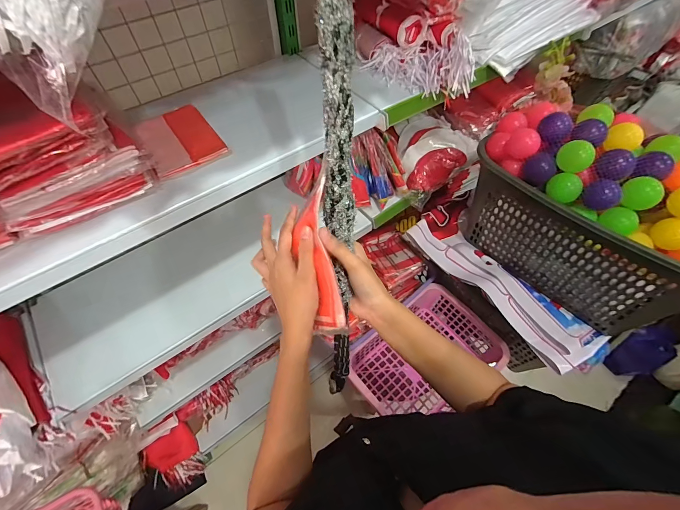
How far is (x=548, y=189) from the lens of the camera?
64.8 cm

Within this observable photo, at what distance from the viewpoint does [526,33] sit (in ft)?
2.673

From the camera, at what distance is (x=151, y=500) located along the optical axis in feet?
3.802

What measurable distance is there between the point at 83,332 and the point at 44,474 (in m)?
0.287

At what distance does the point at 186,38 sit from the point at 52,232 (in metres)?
0.497

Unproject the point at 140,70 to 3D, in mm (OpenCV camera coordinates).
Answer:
(-429, -397, 679)

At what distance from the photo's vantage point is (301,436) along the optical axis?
15.38 inches

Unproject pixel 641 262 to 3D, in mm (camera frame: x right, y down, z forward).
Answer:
(536, 13, 562)

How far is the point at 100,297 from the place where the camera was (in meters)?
0.786

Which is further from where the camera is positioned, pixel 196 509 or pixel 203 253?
pixel 196 509

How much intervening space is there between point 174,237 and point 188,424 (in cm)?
78.6

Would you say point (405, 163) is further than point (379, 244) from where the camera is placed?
No

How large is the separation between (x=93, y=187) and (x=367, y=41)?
2.334 feet

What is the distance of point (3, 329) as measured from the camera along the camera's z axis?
2.406 ft

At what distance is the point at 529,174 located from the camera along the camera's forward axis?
2.175 feet

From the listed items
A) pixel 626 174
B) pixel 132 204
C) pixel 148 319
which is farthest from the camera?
pixel 148 319

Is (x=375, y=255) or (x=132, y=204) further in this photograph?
(x=375, y=255)

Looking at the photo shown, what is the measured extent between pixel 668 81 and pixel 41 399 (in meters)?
2.923

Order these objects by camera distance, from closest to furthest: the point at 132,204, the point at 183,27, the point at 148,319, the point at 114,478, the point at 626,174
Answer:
the point at 132,204 → the point at 626,174 → the point at 183,27 → the point at 148,319 → the point at 114,478

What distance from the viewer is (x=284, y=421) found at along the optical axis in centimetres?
37.2

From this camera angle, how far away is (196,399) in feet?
3.998

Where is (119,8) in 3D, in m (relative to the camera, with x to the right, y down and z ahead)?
(-0.413, -0.464, 0.593)

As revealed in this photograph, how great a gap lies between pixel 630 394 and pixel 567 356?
38.69 inches
